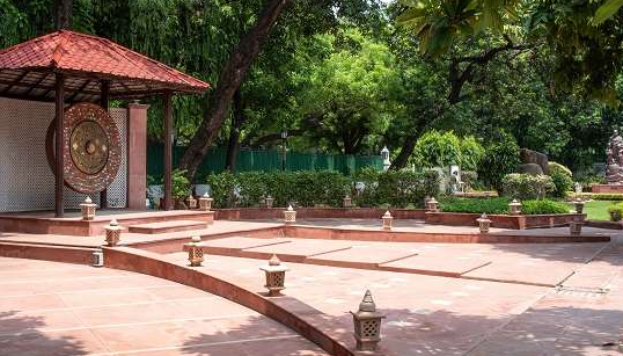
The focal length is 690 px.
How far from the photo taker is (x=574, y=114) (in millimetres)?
53658

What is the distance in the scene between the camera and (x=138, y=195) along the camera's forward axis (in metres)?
18.4

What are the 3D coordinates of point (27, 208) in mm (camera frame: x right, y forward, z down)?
(-6949, 16401, 734)

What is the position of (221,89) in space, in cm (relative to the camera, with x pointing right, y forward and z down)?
(-295, 2242, -289)

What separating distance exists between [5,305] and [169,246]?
570 centimetres

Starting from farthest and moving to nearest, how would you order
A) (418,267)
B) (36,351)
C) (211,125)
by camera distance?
(211,125) > (418,267) > (36,351)

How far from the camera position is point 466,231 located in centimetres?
1920

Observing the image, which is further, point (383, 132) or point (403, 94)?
point (383, 132)

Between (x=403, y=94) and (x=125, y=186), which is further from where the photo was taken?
(x=403, y=94)

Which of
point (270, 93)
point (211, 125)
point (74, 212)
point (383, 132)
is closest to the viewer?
point (74, 212)

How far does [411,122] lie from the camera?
29423 millimetres

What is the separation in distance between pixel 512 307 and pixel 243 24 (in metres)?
18.0

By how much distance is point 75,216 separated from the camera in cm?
1502

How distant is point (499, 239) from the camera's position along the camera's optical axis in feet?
57.7

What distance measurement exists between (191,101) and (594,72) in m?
16.7

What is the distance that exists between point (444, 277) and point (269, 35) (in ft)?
50.4

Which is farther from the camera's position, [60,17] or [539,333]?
[60,17]

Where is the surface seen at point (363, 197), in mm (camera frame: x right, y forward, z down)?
(1886, 25317, 726)

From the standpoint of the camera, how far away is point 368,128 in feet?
114

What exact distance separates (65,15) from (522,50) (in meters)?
16.9

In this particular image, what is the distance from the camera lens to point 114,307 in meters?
8.49

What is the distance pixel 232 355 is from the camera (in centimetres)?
650

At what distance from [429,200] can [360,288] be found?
12782 millimetres
